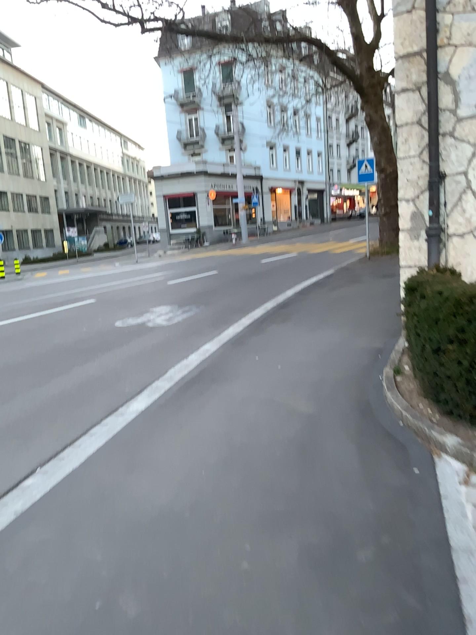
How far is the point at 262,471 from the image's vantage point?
3271 millimetres

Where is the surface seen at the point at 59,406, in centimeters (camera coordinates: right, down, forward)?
(-167, 91, 495)

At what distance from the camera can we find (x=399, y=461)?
317cm

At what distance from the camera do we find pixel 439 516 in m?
2.57

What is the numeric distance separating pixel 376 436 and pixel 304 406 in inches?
33.0

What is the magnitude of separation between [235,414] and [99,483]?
4.28 feet

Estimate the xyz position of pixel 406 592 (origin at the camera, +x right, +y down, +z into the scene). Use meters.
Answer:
(0.67, 1.12, 2.09)

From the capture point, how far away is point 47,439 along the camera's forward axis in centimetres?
438

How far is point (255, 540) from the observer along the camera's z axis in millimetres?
2562

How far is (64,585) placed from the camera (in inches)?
94.8

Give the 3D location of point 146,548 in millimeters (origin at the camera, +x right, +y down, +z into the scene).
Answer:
(-451, 1183, 2615)

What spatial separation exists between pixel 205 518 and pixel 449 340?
1.83m

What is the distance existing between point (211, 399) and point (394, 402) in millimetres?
1660

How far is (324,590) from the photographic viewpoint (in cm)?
216

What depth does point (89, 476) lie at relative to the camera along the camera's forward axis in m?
3.53

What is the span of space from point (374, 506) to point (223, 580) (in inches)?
35.3

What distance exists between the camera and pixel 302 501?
9.40ft
